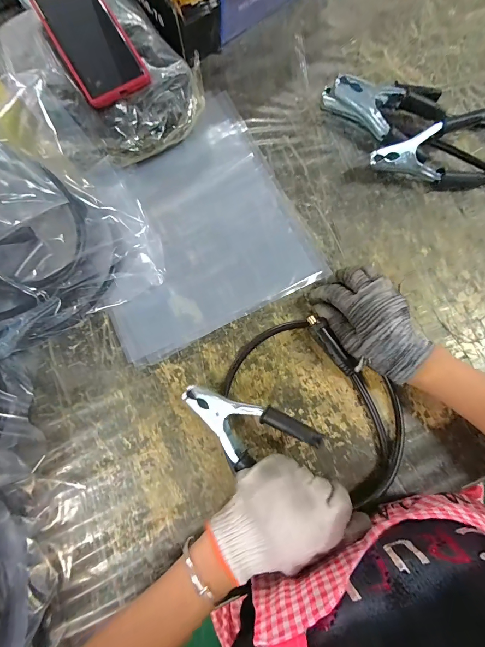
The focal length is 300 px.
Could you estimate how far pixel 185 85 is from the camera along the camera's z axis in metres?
0.394

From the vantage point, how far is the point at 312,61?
17.87 inches

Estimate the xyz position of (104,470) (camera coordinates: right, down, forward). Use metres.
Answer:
(-0.154, 0.166, 0.331)

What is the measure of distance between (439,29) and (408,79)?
102 mm

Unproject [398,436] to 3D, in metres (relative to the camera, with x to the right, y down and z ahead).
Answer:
(0.170, 0.125, 0.327)

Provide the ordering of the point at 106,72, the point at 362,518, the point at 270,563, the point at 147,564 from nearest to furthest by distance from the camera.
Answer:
the point at 270,563
the point at 362,518
the point at 147,564
the point at 106,72

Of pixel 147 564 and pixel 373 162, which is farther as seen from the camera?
pixel 373 162

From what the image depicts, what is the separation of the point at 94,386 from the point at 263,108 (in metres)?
0.431

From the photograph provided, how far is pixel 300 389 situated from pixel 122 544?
0.833 feet

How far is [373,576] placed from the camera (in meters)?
0.214

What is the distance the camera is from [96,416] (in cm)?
34.4

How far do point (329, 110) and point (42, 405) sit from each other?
20.80 inches

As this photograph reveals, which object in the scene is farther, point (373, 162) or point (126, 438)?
point (373, 162)

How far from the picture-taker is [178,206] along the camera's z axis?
1.313ft

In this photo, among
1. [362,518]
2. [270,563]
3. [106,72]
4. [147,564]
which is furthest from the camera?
[106,72]

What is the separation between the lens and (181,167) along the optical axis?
416 mm

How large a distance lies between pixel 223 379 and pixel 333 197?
273mm

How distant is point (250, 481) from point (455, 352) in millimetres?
276

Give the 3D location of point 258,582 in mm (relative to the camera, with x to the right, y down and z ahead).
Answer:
(14, 233, 261)

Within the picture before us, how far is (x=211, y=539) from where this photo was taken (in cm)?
26.0

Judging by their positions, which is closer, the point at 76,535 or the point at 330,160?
the point at 76,535

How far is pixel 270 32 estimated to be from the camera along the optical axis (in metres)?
0.468

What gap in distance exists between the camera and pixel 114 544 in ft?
1.026
